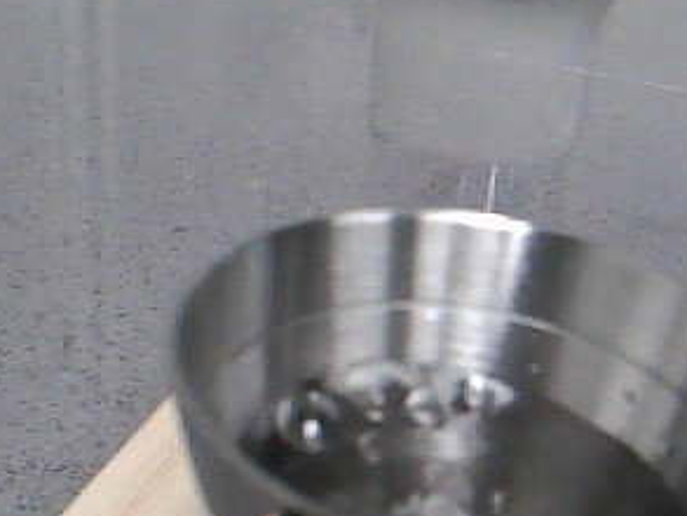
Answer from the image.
Query: Please compute the straight-line distance between the point at (237, 493) and the point at (80, 282). (Unit: cm)
Result: About 39.7 cm.
Query: Which one is more distant from the lens: the point at (320, 52) or the point at (237, 493)?
Result: The point at (320, 52).
Query: How far away does the point at (519, 479) sit from the point where this was shot in cm?
Result: About 10.0 cm.
